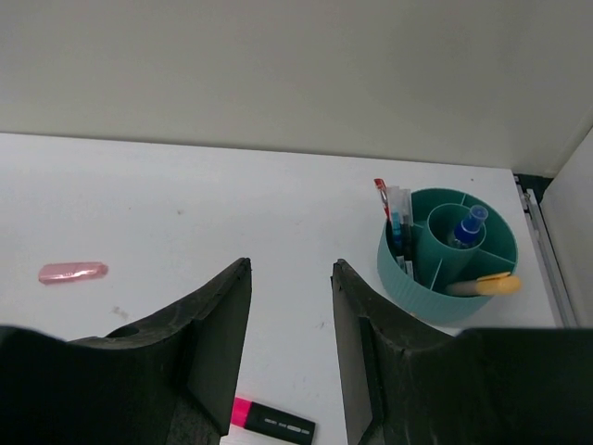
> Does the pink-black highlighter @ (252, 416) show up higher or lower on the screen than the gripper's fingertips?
Lower.
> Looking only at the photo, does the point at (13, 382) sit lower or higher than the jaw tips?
Lower.
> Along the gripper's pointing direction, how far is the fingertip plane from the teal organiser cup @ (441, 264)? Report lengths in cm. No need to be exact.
14cm.
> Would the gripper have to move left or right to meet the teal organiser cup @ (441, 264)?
Right.
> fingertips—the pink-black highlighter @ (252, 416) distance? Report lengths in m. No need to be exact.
0.30m.
